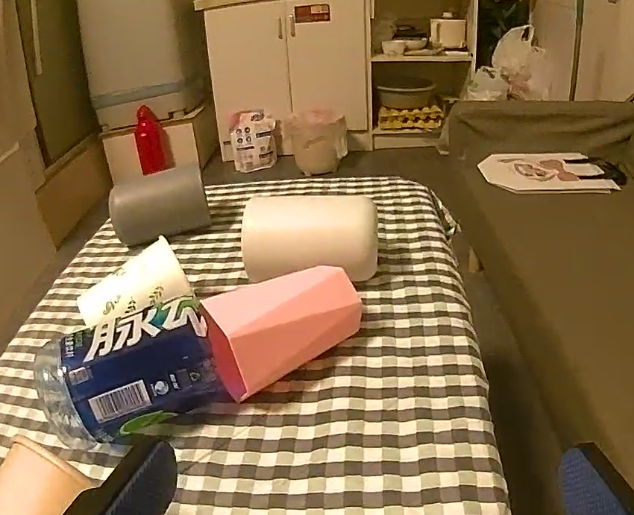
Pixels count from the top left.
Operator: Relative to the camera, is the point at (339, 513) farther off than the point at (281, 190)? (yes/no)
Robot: no
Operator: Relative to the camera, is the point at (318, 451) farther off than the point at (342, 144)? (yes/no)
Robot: no
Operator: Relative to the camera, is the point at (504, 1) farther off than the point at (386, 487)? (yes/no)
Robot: yes
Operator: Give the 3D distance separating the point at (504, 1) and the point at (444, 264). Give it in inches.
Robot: 77 inches
